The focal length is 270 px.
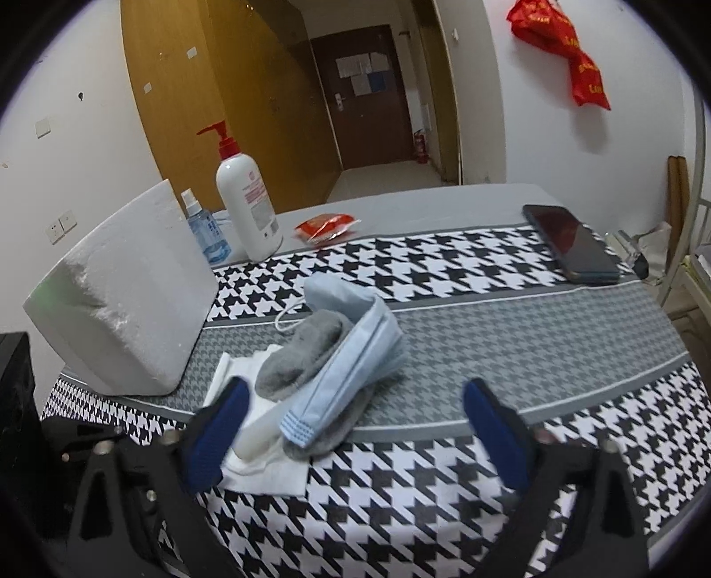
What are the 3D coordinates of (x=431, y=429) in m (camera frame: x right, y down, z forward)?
(0.046, 0.077, 0.149)

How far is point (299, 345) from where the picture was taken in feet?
0.596

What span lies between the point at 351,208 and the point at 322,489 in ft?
1.270

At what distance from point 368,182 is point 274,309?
2.982 metres

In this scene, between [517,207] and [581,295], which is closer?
[581,295]

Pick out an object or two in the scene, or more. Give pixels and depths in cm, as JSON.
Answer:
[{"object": "phone", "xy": [571, 244], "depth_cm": 22.7}]

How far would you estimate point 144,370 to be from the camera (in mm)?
178

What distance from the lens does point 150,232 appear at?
203mm

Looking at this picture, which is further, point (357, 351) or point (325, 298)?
point (325, 298)

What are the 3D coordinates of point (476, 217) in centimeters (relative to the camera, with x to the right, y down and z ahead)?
(16.1, -11.4, 32.7)

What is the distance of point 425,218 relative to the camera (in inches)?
13.63

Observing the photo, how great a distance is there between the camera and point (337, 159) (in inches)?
128.29

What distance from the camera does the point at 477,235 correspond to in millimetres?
293

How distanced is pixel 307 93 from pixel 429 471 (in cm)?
313.8

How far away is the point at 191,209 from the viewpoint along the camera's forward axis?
1.107ft

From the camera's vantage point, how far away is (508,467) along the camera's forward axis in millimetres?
64

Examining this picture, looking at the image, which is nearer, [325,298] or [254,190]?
[325,298]

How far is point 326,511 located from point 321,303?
134 millimetres
